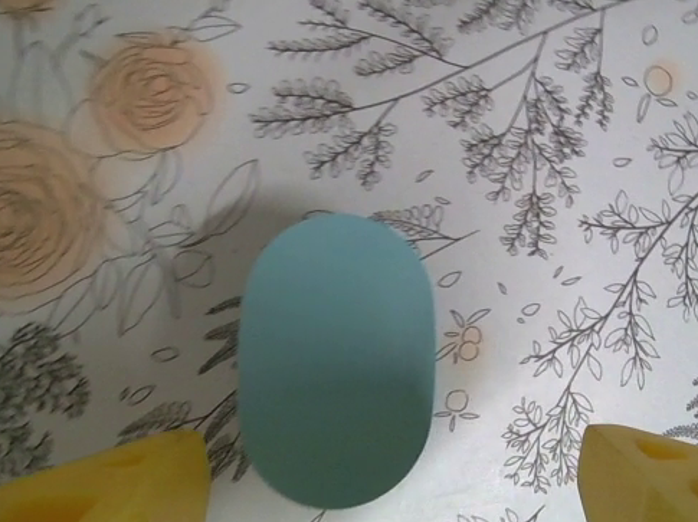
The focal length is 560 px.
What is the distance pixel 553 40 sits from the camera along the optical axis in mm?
152

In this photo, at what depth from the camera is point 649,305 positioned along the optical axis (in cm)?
15.0

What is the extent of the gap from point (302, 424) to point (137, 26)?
0.330ft

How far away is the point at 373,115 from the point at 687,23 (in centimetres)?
10.2

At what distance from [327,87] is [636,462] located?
0.354ft

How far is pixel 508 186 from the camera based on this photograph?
0.481 feet

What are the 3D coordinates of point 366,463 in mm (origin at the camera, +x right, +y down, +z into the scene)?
(4, 41, 113)

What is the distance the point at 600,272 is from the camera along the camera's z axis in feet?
0.488

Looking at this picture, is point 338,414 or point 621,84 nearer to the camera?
point 338,414

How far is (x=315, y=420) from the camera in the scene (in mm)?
112

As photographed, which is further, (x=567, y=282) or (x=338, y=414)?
(x=567, y=282)

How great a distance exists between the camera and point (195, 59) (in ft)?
0.450

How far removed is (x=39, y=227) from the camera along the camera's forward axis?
0.425 feet

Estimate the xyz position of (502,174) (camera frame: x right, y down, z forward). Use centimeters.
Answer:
(4.1, -2.3, 14.7)

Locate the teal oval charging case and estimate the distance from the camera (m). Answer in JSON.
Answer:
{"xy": [337, 363], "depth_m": 0.113}

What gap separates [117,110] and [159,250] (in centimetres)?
3.5

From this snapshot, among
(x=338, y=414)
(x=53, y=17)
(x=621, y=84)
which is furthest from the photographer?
(x=621, y=84)

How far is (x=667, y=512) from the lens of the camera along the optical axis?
6.3 cm
